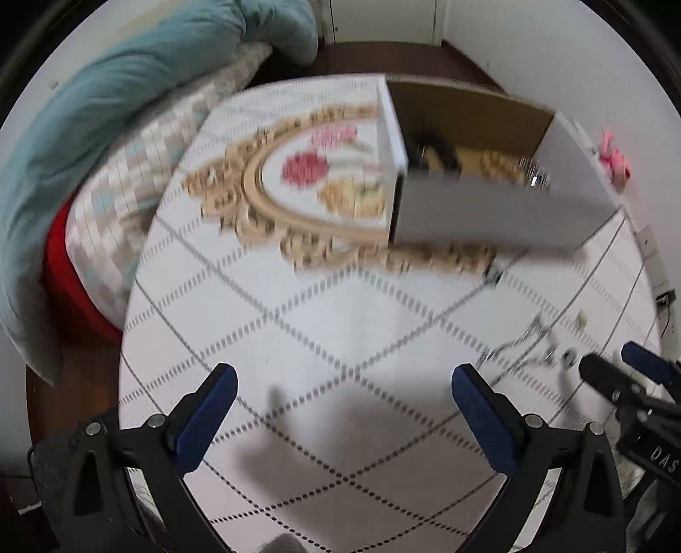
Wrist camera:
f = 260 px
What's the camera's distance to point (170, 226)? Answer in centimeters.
About 20.1 centimeters from the camera.
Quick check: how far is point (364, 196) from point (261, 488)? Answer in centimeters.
It comes to 22.1 centimeters.
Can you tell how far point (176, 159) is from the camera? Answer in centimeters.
That's 25.9 centimeters.
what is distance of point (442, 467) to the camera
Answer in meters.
Maybe 0.123 meters.
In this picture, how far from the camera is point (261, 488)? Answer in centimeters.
It's 12.4 centimeters away.
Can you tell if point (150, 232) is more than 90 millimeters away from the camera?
Yes.
